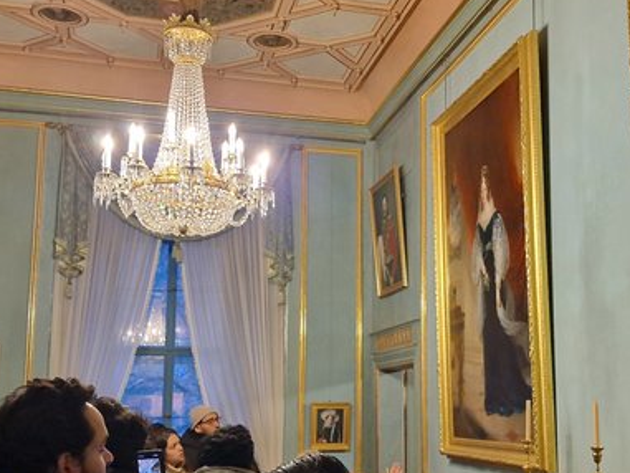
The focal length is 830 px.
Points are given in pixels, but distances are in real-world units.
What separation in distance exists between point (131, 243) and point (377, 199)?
109 inches

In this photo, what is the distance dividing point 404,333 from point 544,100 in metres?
3.28

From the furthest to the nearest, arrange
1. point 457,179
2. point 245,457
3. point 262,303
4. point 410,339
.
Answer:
point 262,303 → point 410,339 → point 457,179 → point 245,457

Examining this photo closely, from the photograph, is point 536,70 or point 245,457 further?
point 536,70

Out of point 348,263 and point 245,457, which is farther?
point 348,263

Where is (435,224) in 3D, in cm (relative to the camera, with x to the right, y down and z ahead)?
(104, -11, 712)

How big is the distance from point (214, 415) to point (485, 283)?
102 inches

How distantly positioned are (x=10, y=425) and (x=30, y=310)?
6846 millimetres

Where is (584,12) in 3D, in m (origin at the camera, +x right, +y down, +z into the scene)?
(1.62, -1.34, 4.95)

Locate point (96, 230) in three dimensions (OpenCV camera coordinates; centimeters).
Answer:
(-238, -6, 920)

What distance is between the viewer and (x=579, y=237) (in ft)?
15.9

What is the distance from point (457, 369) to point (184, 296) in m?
3.96

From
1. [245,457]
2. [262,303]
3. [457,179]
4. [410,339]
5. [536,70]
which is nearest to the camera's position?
[245,457]

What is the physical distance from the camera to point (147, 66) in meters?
9.35

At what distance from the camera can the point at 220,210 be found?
6.05 meters

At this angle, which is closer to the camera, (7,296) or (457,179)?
(457,179)

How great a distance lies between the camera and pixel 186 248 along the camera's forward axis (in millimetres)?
9421

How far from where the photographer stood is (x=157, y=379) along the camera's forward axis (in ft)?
30.9

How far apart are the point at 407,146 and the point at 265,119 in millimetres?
1960

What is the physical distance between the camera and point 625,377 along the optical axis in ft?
14.0

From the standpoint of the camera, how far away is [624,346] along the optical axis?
4.30 meters

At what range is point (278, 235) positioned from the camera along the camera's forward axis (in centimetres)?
942

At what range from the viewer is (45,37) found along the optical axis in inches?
345
